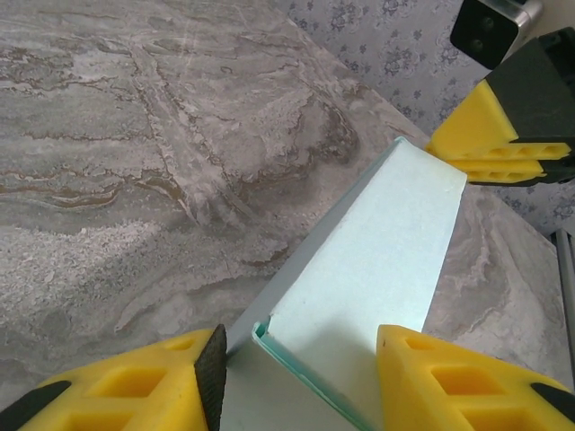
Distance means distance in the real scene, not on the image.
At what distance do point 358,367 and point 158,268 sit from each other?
13.6 centimetres

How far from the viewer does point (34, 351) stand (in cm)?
14.4

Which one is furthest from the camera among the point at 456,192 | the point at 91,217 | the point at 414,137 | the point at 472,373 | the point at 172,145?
the point at 414,137

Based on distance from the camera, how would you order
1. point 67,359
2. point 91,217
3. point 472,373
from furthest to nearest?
1. point 91,217
2. point 67,359
3. point 472,373

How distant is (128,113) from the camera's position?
0.823ft

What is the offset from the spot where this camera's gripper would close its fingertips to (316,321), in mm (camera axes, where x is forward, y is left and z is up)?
(1, -5, 7)

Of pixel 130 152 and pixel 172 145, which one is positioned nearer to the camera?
pixel 130 152

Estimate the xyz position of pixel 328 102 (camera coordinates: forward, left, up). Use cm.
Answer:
(41.7, -4.3, 13.4)

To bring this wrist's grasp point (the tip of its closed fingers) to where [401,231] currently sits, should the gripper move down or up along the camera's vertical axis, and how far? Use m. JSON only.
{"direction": "up", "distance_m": 0.029}

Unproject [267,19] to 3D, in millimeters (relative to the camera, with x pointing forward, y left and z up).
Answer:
(488, 34, 275)

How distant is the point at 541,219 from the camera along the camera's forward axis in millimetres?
544

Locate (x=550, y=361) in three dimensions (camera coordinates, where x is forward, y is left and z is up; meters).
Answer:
(0.317, -0.235, -0.132)

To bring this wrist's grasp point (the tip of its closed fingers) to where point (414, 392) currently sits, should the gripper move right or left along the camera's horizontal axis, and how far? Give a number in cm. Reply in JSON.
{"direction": "right", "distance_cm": 2.1}

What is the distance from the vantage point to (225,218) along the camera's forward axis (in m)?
0.236

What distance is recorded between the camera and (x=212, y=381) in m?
0.083

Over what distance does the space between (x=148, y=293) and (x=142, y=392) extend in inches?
4.73

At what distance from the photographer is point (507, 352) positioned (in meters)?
0.294

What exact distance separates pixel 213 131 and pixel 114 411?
25.0 cm

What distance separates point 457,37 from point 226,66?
0.712 feet

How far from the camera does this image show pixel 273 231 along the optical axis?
250mm

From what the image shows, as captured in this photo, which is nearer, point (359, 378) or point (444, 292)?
point (359, 378)

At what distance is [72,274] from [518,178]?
24.8cm

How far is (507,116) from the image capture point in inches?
6.71

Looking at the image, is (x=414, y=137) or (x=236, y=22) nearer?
(x=236, y=22)

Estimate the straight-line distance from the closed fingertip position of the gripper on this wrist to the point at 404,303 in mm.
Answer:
39

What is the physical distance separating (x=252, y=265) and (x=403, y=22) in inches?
18.75

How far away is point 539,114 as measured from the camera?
0.169 meters
